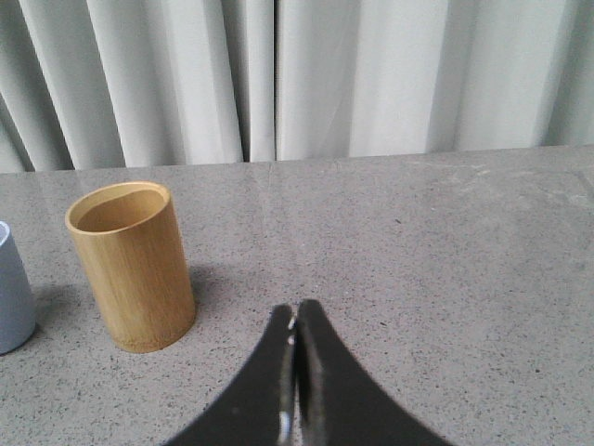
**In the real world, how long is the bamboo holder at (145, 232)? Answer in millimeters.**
It comes to about 147 mm.

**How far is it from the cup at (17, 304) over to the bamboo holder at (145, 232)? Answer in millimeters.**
approx 154 mm

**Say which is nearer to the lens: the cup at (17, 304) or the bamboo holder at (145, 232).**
That's the bamboo holder.

